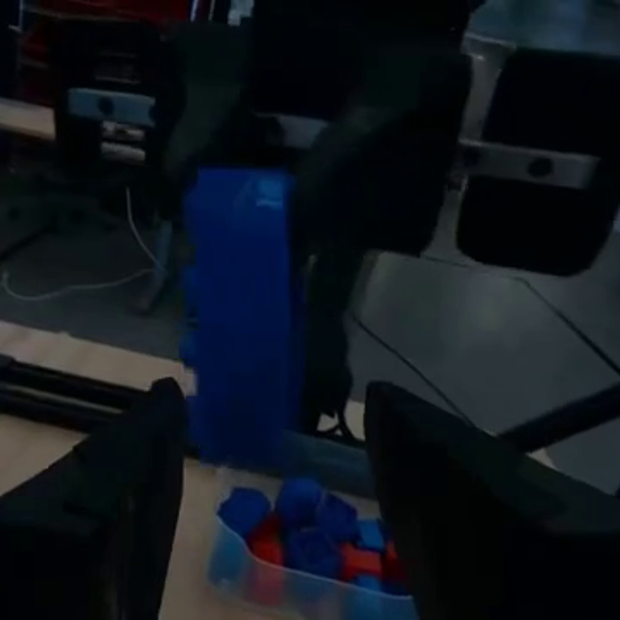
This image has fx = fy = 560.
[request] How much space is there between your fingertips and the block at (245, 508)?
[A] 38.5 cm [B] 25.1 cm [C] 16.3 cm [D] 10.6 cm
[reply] [A] 38.5 cm
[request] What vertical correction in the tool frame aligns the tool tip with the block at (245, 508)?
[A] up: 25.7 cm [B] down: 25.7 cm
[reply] [B] down: 25.7 cm
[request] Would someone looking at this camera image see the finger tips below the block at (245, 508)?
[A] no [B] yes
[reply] [A] no
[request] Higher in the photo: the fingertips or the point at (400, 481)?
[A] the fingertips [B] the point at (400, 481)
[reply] [A] the fingertips
